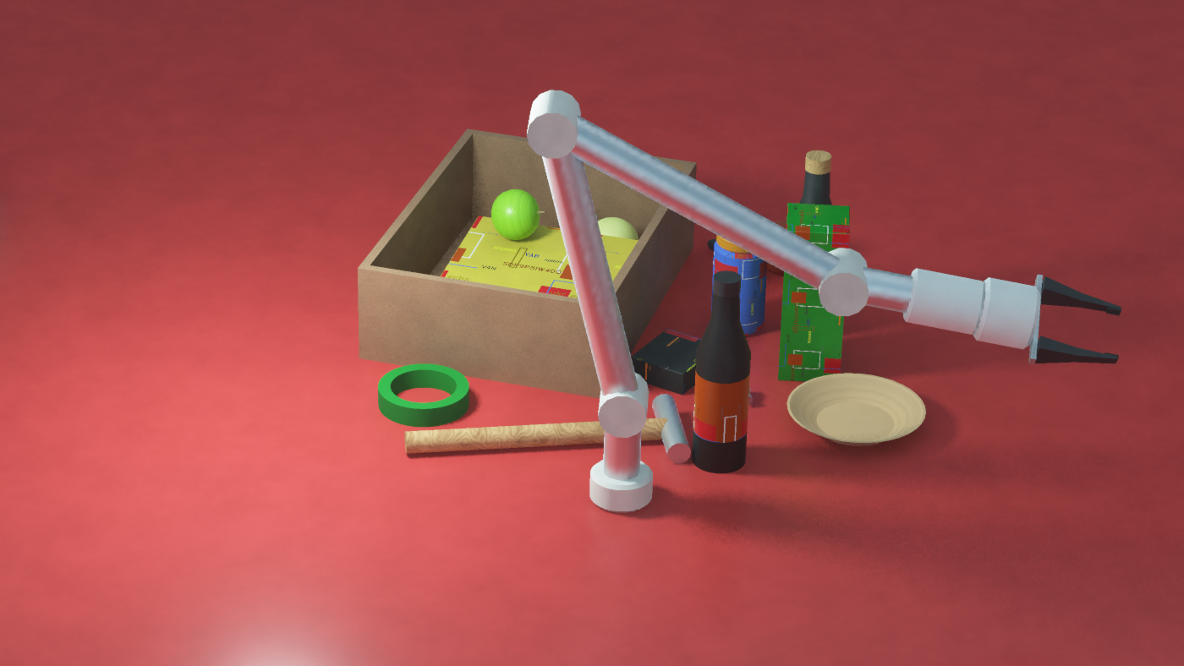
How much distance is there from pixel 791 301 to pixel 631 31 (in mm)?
1034

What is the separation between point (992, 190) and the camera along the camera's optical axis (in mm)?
4174

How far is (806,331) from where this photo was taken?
3.69m

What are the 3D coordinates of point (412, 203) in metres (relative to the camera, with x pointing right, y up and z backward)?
(-0.217, 0.156, -3.838)

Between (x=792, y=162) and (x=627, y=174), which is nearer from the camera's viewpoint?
(x=627, y=174)

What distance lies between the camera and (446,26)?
181.44 inches

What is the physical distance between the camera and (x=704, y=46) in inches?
179.68

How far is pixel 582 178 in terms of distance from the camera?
3289 millimetres

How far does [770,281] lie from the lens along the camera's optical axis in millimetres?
3938

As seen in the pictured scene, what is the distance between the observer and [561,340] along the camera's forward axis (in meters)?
3.65

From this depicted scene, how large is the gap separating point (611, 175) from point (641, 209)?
713 millimetres

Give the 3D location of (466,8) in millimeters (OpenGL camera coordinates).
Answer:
(-184, 475, -4667)

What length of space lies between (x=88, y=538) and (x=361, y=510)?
294 millimetres

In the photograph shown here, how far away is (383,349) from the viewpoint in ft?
12.24

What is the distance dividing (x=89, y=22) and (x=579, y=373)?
4.165 ft

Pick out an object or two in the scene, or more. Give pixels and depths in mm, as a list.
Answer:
- box (668, 362): 3696 mm

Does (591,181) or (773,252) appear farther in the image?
(591,181)

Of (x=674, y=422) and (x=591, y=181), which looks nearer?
(x=674, y=422)
